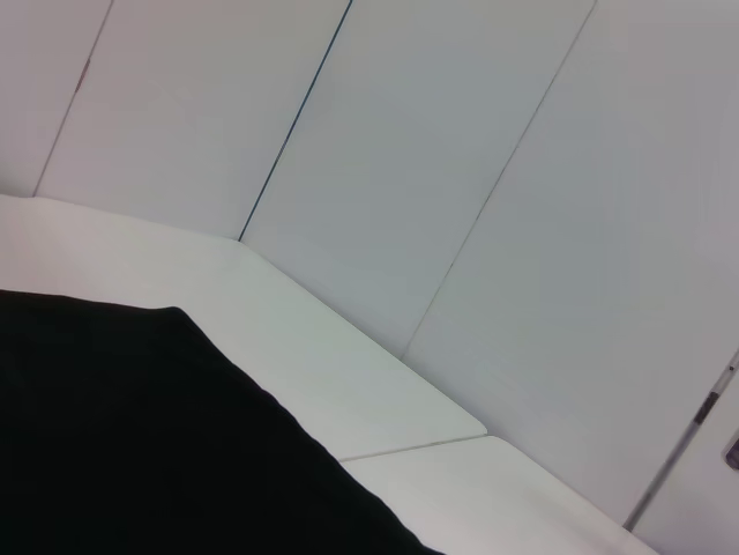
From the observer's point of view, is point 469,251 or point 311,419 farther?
point 469,251

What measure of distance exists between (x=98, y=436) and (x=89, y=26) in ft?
1.88

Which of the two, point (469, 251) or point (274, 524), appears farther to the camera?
point (469, 251)

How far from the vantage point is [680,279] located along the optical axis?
0.85m

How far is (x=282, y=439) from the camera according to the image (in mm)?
624

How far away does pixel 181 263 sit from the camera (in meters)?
0.95

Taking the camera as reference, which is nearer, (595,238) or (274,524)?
(274,524)

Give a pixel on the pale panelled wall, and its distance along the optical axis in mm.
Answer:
(462, 172), 1008 mm

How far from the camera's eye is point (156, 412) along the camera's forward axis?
56.9cm

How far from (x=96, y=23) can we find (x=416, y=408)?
620 millimetres

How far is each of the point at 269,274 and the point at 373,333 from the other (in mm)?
192

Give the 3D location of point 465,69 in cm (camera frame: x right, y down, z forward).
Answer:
(14.9, -30.2, 100.8)

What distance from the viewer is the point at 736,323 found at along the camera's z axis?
0.82m

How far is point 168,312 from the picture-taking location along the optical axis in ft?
2.48

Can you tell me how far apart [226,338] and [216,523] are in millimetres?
331

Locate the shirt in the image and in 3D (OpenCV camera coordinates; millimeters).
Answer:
(140, 439), at (-164, 118, 525)

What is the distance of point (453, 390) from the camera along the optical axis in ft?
3.30

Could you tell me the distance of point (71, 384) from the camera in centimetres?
54.8

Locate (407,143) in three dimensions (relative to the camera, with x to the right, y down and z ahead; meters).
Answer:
(0.068, -0.206, 1.056)
